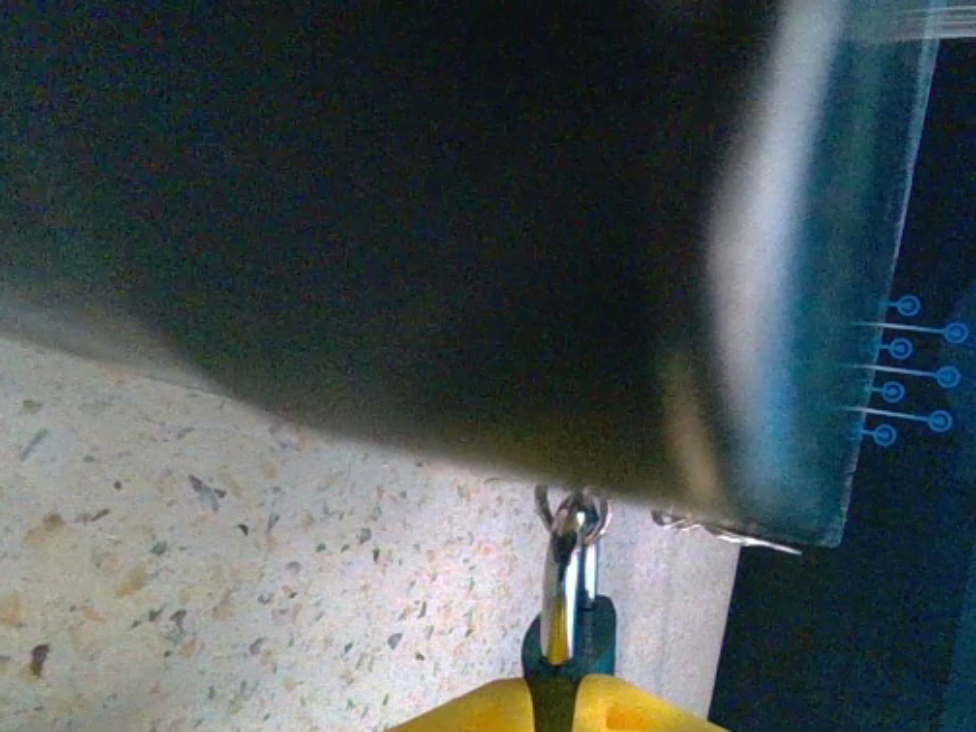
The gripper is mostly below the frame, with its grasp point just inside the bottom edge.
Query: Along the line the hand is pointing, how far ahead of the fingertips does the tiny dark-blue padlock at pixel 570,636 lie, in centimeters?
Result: 0.7 cm
